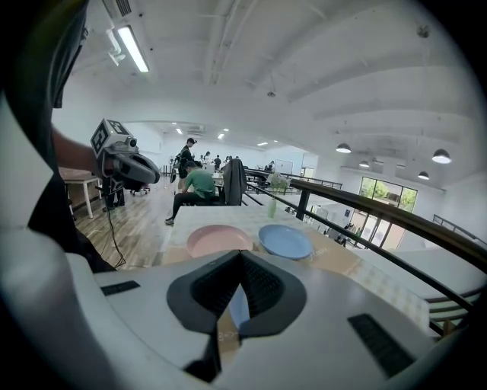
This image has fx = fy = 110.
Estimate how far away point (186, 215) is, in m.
0.648
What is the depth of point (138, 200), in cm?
240.9
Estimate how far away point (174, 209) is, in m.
1.679
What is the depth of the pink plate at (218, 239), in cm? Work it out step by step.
Actual size ≈ 25.2 cm
Opposite edges: (186, 243), (248, 235)
Size in the image = √((248 - 186)² + (243 - 235)²) = 63 px
Distance from the camera = focal length · actual size / size in the image = 110 · 25.2 / 63 = 44.0 cm
